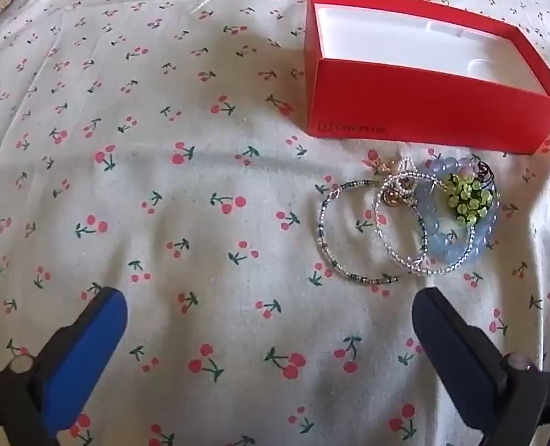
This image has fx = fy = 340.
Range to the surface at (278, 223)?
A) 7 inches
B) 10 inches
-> A
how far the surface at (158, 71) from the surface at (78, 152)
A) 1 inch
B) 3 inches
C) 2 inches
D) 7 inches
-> B
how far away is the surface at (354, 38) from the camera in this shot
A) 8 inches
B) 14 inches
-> A
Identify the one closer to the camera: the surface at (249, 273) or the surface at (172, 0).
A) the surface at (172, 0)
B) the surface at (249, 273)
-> B
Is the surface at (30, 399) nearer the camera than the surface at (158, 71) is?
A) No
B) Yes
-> B
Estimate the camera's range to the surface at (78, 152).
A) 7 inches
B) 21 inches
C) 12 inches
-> A
